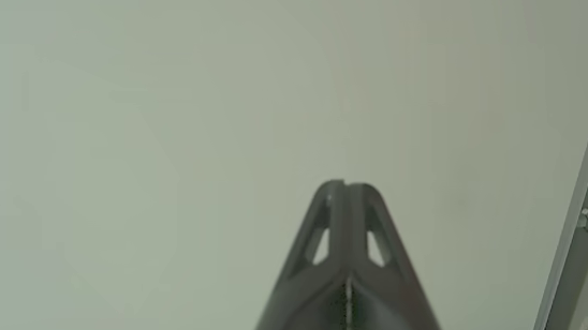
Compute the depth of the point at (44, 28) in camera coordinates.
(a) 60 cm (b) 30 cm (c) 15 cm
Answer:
a
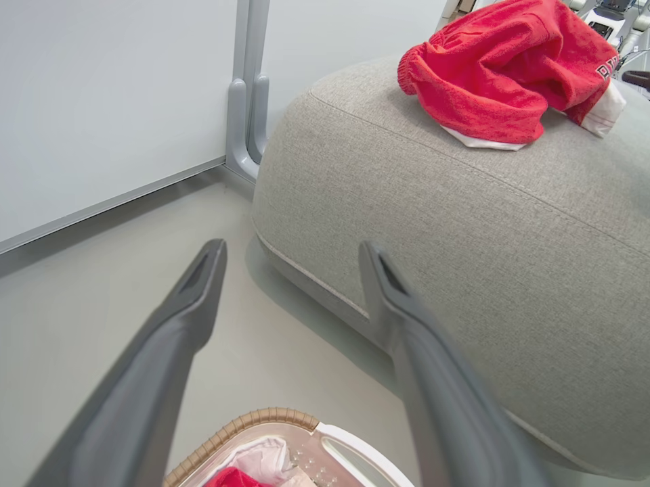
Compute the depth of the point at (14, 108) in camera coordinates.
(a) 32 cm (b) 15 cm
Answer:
a
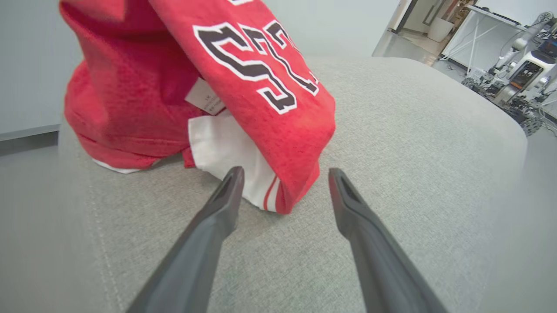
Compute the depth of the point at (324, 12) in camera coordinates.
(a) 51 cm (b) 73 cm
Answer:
b
